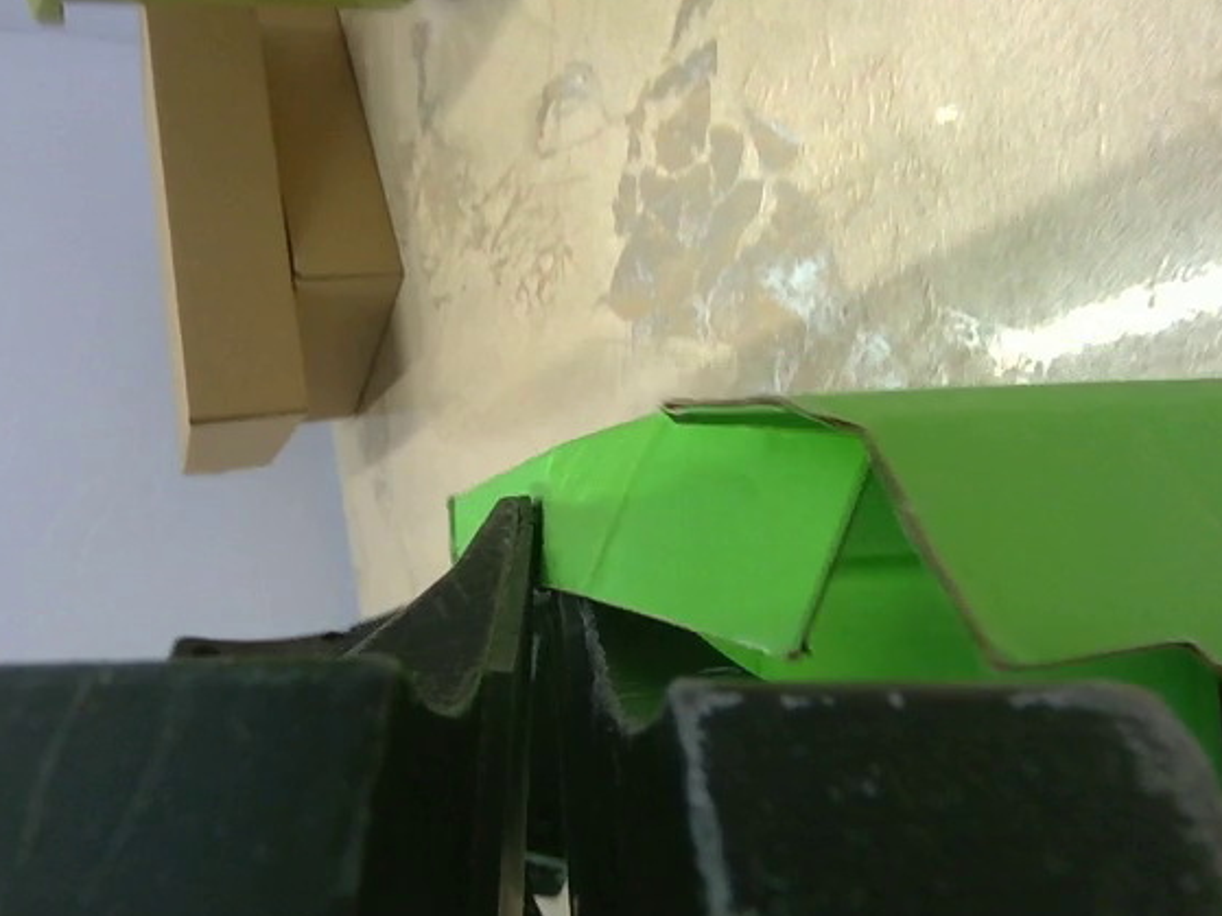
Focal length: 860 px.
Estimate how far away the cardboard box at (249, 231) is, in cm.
47.7
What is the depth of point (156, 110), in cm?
45.6
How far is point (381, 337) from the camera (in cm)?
55.1
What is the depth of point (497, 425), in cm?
39.1
